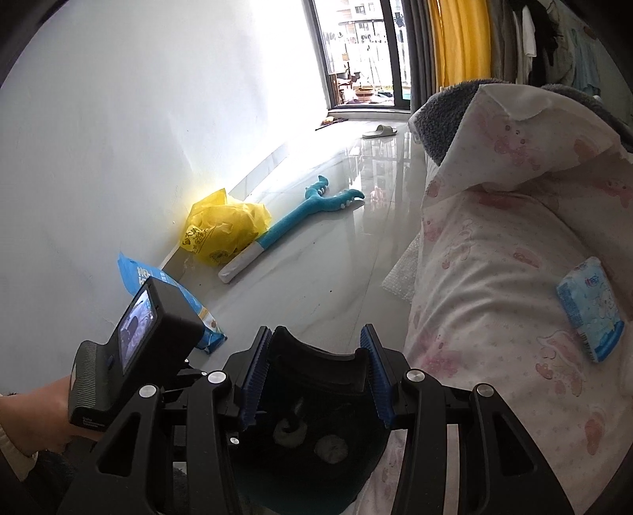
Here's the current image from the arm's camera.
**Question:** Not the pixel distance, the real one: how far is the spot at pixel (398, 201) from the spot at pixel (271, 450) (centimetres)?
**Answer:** approximately 94.9 cm

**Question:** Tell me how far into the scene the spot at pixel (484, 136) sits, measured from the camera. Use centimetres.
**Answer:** approximately 16.7 cm

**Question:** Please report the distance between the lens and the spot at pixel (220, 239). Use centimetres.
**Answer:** approximately 78.7 cm

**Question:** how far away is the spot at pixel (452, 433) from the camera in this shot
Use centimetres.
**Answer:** approximately 11.7 cm

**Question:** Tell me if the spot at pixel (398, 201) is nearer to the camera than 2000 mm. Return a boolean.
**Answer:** true

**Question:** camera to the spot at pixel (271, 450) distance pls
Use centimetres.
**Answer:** approximately 40.2 cm

